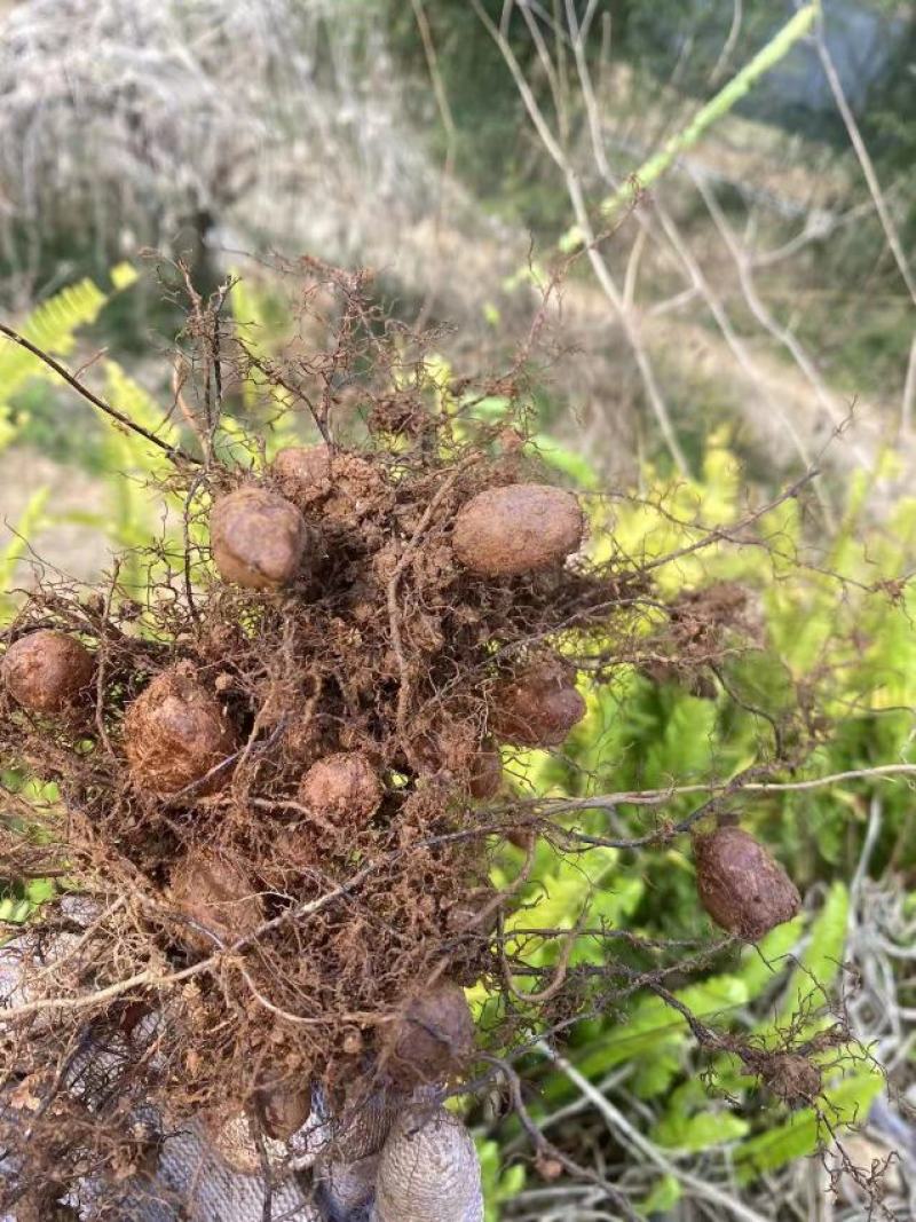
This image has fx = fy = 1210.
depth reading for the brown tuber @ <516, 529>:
24 cm
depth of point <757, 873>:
25 cm
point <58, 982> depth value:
24 cm
